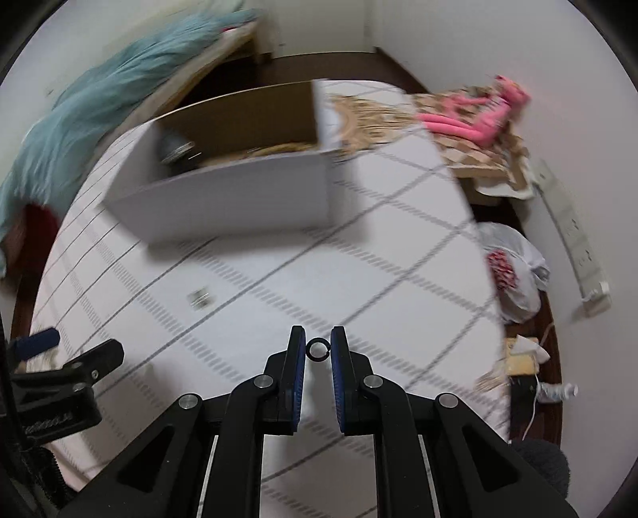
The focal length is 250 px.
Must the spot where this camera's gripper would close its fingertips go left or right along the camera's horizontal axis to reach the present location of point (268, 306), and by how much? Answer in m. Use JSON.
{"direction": "left", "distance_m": 0.033}

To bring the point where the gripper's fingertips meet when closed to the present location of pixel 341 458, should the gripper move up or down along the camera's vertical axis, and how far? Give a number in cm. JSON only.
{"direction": "down", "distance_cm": 7.5}

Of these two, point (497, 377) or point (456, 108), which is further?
point (456, 108)

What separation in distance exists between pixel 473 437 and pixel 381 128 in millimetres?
288

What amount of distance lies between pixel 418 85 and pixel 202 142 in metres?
1.513

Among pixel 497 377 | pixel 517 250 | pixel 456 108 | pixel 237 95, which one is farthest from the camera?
pixel 456 108

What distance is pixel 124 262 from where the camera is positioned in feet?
0.615

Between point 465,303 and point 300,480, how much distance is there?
0.161 m

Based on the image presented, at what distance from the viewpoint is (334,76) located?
127.3 cm

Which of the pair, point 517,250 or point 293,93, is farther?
point 517,250

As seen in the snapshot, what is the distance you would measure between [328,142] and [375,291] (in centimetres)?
9.8

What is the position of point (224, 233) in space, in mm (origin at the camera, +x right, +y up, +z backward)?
(-73, 30, -184)

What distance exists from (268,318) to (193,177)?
0.101 meters

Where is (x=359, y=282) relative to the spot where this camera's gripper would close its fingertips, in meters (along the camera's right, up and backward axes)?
(0.027, 0.029, -0.034)

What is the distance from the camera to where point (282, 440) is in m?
0.122

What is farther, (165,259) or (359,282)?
(165,259)

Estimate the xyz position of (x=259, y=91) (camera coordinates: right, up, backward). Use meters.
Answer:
(-0.053, 0.164, -0.177)

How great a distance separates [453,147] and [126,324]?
78.1 centimetres

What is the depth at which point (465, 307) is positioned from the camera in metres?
0.149

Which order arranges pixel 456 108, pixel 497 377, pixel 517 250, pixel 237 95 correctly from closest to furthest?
1. pixel 497 377
2. pixel 237 95
3. pixel 517 250
4. pixel 456 108

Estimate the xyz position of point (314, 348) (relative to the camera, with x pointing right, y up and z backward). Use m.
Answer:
(-0.001, -0.040, -0.125)

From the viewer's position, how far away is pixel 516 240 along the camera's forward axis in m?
0.490

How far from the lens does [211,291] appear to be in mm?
168

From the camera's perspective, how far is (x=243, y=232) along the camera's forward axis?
185mm

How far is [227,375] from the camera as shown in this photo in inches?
5.56

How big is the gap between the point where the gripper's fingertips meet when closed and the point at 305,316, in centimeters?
2.9

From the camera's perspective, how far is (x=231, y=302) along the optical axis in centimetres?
16.3
